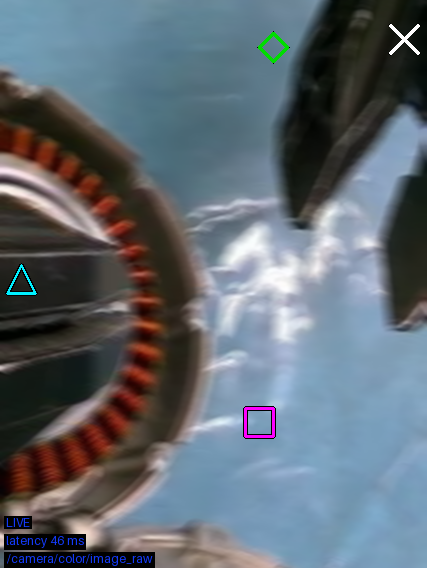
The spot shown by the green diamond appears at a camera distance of 295 mm.
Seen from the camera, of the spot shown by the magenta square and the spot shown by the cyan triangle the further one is the spot shown by the magenta square.
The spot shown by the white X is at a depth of 163 mm.
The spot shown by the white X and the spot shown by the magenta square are 123 mm apart.
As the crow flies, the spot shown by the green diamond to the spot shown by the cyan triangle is 254 mm.
